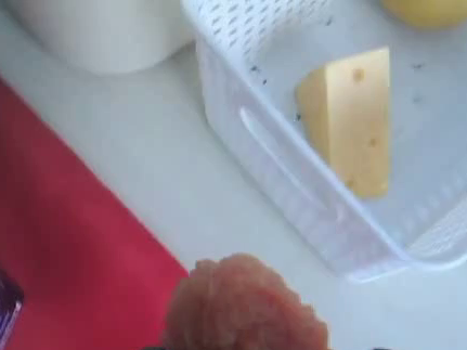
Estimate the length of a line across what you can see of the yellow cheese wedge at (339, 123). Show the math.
Actual span ≈ 4.2 cm
Endpoints: (305, 123), (388, 123)
Span in pixels = 388 - 305 = 83 px
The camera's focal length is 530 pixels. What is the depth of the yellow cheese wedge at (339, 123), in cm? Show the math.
Depth = focal length * actual span / span in pixels = 530 * 4.2 / 83 = 26.8 cm
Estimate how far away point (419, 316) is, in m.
0.267
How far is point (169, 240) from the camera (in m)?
0.262
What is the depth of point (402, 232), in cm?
27.4
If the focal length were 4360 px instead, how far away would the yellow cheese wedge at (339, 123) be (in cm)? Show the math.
Depth = focal length * actual span / span in pixels = 4360 * 4.2 / 83 = 220.6 cm
